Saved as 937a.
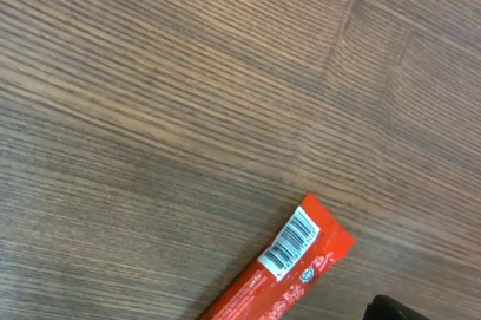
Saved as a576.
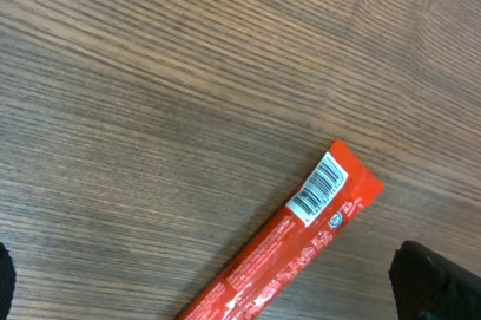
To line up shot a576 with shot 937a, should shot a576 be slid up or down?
down
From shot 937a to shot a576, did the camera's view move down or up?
down
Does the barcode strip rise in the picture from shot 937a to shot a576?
yes
